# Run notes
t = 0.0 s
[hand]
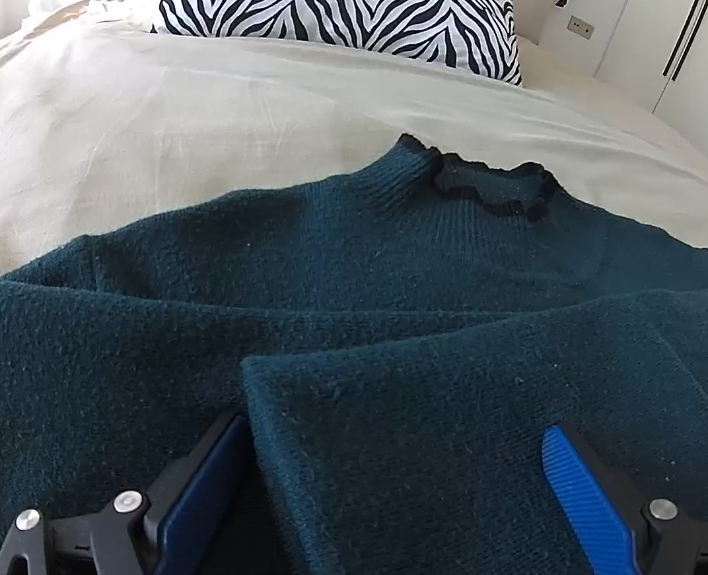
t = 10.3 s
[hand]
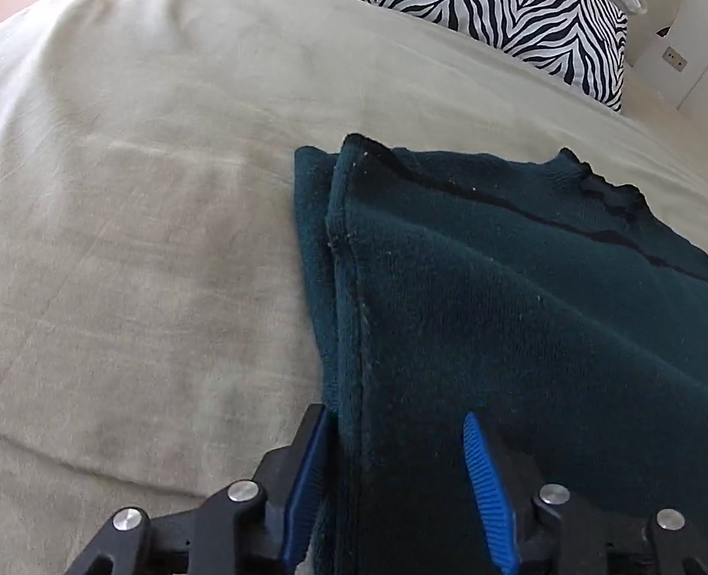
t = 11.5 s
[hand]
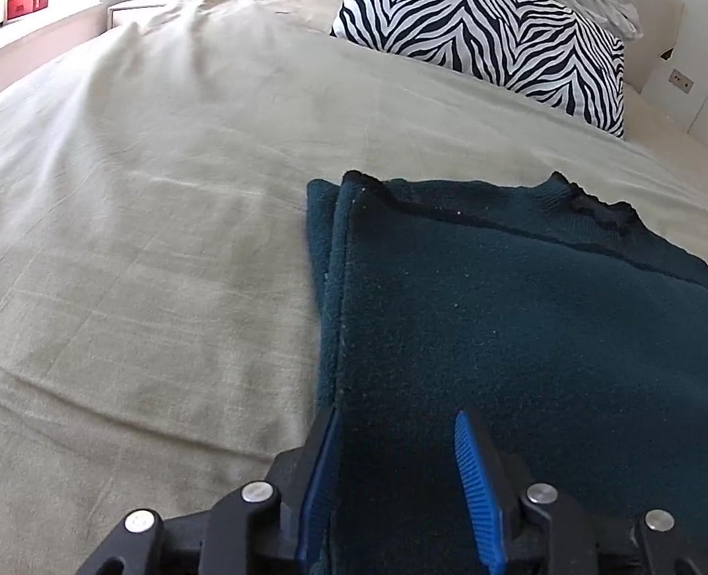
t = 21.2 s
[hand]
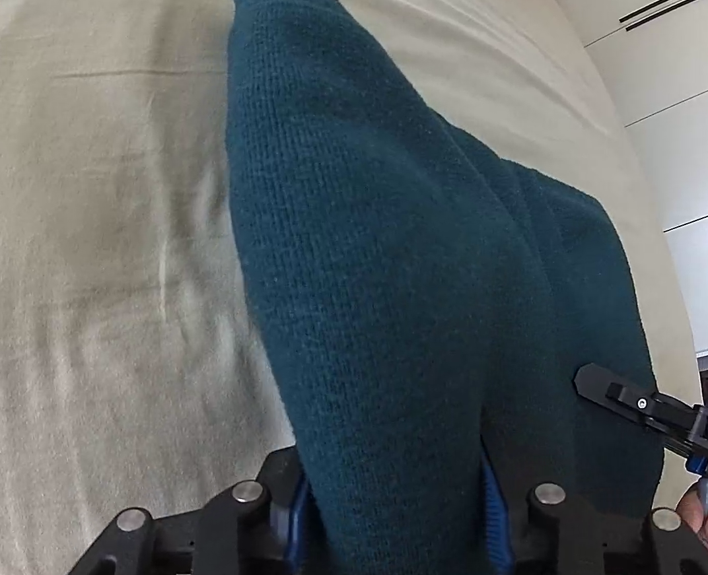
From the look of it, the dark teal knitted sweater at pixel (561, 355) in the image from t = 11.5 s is 17.4 cm from the camera.
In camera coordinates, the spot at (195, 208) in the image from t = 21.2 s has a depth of 13.5 cm.
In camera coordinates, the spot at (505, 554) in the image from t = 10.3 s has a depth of 6.2 cm.
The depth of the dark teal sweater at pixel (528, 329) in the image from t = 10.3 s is 15.8 cm.
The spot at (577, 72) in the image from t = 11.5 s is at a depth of 62.4 cm.
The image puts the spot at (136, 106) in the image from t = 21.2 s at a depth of 12.8 cm.
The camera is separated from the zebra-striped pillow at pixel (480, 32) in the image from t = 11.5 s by 61.0 cm.
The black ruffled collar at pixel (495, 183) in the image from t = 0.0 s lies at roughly 21.5 cm from the camera.
